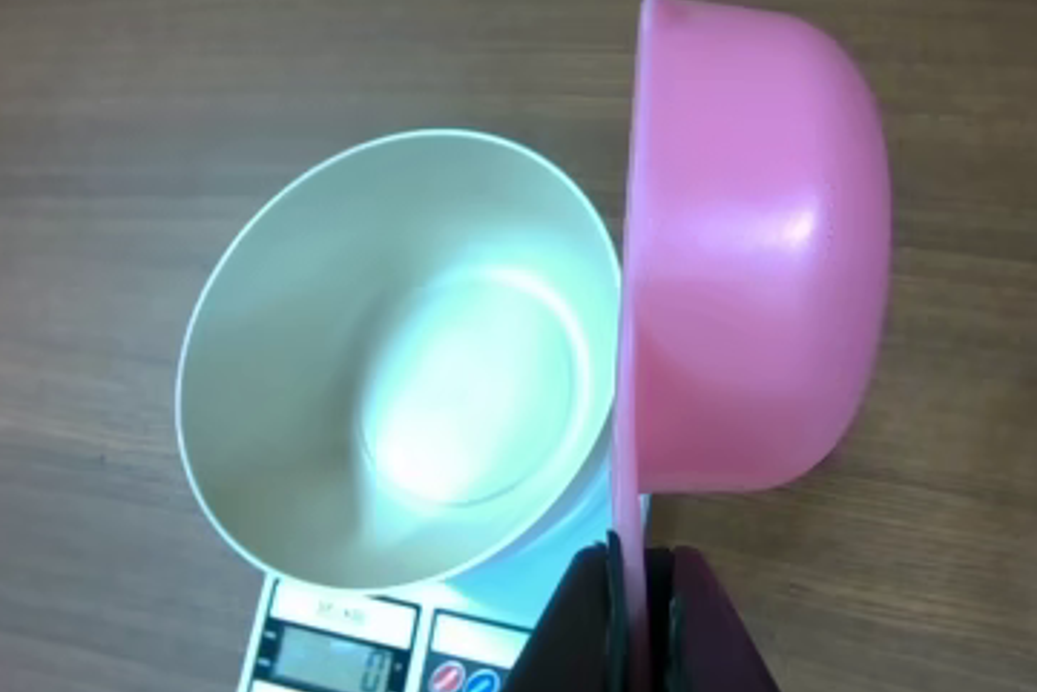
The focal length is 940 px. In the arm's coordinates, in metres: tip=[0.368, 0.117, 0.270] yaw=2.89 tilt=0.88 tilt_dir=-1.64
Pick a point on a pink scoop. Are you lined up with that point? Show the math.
Pink scoop: at (756, 182)
Spot straight below the gripper: (802, 657)
Gap right in the image ~ 0.016 m (as if seen from straight overhead; perspective puts the point's pixel left of the landing spot)
Gap up in the image ~ 0.036 m
Image right, in the arm's axes = (cos(yaw), sin(yaw)) = (cos(2.89), sin(2.89)) = (-0.969, 0.249)
Image up, in the arm's axes = (-sin(yaw), cos(yaw)) = (-0.249, -0.969)
Move = gap right * image right + gap up * image up = 0.016 * (-0.969, 0.249) + 0.036 * (-0.249, -0.969) = (-0.024, -0.031) m
Target = tip + move = (0.368, 0.117) + (-0.024, -0.031) = (0.344, 0.086) m
Length of the move = sqrt((-0.024)**2 + (-0.031)**2) = 0.039 m
Lined up (within 0.02 m)? 0.039 >= 0.02, so no
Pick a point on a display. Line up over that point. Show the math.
Display: at (328, 664)
Spot straight below the gripper: (802, 657)
Gap right in the image ~ -0.184 m
Gap up in the image ~ -0.004 m
Image right, in the arm's axes = (cos(yaw), sin(yaw)) = (cos(2.89), sin(2.89)) = (-0.969, 0.249)
Image up, in the arm's axes = (-sin(yaw), cos(yaw)) = (-0.249, -0.969)
Move = gap right * image right + gap up * image up = -0.184 * (-0.969, 0.249) + (-0.004) * (-0.249, -0.969) = (0.179, -0.042) m
Target = tip + move = (0.368, 0.117) + (0.179, -0.042) = (0.547, 0.075) m
Length of the move = sqrt(0.179**2 + (-0.042)**2) = 0.184 m
Lined up before moving (within 0.02 m)? 0.184 >= 0.02, so no
